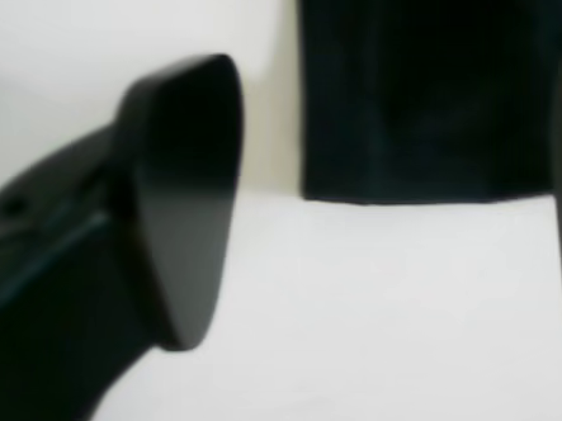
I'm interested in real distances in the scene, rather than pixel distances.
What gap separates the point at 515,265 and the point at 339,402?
0.052 m

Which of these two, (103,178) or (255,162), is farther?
(255,162)

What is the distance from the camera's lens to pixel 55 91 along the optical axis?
0.547ft

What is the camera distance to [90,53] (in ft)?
0.541

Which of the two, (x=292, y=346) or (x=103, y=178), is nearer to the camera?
(x=103, y=178)

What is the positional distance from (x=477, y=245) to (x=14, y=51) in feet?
0.376

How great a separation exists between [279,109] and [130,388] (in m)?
0.073

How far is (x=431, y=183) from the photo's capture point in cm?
15.6

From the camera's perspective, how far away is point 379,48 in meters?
0.155

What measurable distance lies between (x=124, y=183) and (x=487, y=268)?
0.100 m

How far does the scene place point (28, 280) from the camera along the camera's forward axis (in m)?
0.076

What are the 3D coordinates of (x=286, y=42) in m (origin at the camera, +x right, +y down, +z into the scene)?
(0.002, -0.039, 0.158)

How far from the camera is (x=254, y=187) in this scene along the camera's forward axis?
0.162m

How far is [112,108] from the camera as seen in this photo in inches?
6.50

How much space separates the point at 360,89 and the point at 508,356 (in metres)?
0.072

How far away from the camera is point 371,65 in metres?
0.155

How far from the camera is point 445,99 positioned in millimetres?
154

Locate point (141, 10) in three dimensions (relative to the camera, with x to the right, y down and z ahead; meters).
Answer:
(-0.031, -0.046, 0.162)

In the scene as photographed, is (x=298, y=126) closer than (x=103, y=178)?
No

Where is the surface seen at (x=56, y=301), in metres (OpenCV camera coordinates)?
(-0.023, 0.009, 0.080)

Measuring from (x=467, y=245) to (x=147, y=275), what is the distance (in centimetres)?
9.1
